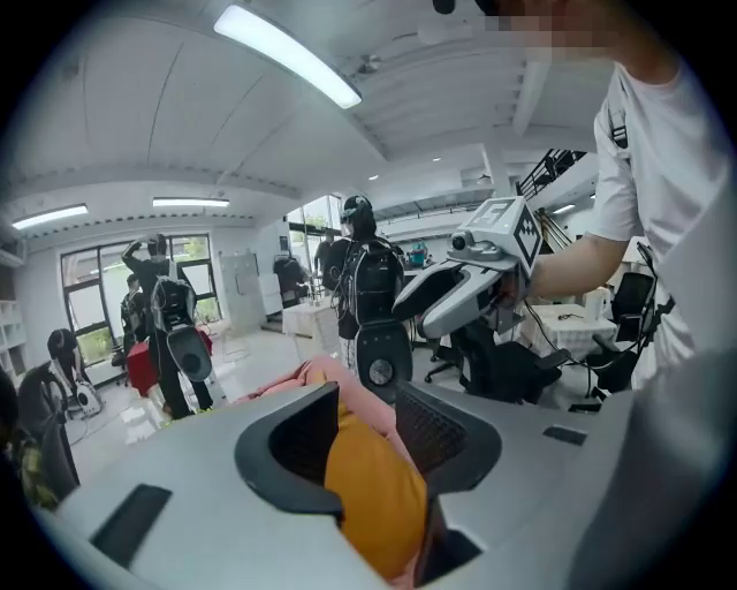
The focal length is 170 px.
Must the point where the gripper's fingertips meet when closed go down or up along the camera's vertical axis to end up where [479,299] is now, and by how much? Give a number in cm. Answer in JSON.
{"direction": "up", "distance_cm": 5.1}

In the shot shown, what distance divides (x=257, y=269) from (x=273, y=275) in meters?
0.442

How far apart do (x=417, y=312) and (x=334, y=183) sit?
336.7cm

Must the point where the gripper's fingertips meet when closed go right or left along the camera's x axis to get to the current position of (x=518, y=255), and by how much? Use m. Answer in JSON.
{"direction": "right", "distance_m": 0.147}

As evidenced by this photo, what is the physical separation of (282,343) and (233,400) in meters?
1.434

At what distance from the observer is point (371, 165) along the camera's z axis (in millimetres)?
2405

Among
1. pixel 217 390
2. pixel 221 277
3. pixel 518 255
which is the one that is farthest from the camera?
pixel 221 277

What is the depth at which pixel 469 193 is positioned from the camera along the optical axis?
5.317 feet

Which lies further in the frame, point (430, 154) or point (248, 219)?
point (248, 219)

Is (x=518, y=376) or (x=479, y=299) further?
(x=518, y=376)

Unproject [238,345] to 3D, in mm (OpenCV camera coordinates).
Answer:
(-2526, 943, 2866)

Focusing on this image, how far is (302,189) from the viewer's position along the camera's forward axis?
3084 millimetres

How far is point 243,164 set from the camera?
1.830m

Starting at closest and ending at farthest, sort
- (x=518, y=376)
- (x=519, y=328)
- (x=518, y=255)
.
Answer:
(x=518, y=255)
(x=518, y=376)
(x=519, y=328)

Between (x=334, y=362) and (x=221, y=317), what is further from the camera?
(x=221, y=317)

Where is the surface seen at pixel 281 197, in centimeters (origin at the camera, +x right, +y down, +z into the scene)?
(-171.3, -195.1, 294.0)

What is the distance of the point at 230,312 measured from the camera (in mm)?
3274

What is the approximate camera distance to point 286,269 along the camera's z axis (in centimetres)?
445.4

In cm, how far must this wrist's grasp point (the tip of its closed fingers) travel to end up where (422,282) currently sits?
14.2

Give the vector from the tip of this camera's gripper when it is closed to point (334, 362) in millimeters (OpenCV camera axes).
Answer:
(-120, 161, 433)

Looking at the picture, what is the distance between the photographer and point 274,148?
1.722 meters

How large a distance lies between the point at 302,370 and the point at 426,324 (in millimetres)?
477

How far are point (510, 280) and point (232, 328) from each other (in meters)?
4.560

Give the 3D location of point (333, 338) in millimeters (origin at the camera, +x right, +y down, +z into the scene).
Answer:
(-413, 484, 1975)

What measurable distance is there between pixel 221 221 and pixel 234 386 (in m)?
3.730

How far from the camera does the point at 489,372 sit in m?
0.780

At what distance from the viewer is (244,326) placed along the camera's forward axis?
3527 millimetres
